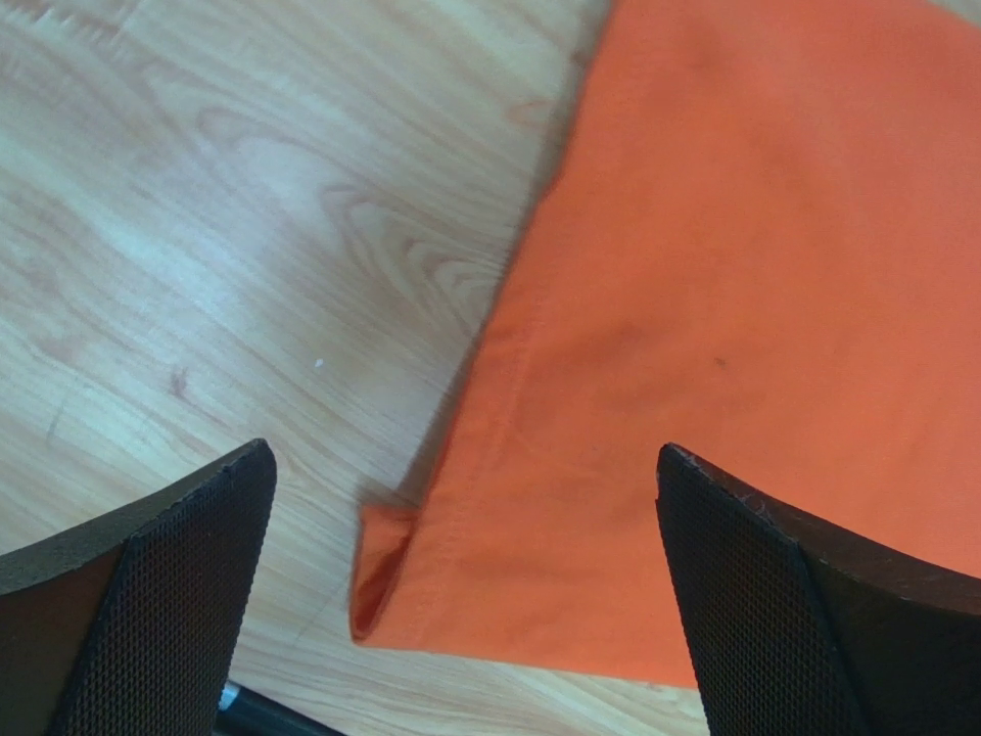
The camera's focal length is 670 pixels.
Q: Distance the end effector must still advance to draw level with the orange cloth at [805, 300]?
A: 10.1 centimetres
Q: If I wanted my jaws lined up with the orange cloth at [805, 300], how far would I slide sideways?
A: 12.8 centimetres right
